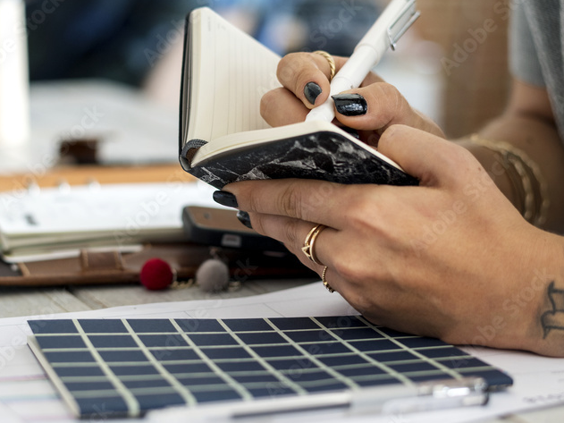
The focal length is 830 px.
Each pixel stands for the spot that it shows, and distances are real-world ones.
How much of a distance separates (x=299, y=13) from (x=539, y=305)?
105 inches

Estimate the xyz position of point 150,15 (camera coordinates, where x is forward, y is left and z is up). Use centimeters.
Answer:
(243, 39, 58)

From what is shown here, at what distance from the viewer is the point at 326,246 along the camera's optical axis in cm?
55

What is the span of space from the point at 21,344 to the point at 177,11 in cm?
202

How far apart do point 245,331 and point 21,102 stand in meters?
0.91

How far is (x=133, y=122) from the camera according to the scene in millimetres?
1474

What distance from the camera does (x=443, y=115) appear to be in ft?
12.6

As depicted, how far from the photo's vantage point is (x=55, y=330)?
494 mm

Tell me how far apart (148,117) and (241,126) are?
0.94 meters

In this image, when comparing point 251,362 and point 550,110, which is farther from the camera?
point 550,110

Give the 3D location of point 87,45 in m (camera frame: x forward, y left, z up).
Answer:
(2.53, 0.60, 0.51)

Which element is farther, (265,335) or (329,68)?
(329,68)

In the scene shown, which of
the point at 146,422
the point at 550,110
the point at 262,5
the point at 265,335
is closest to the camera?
the point at 146,422

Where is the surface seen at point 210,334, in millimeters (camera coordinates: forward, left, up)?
(516, 45, -77)

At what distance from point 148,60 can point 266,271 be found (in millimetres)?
1782

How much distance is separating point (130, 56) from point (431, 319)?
2.04m

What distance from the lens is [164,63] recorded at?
7.42 feet

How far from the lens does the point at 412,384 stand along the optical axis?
0.45 meters

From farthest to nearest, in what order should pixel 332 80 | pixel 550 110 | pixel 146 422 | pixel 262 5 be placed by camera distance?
1. pixel 262 5
2. pixel 550 110
3. pixel 332 80
4. pixel 146 422

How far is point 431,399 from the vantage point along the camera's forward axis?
446mm

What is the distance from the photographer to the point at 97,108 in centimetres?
160

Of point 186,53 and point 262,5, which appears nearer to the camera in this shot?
point 186,53

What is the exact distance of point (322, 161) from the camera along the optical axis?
50 centimetres
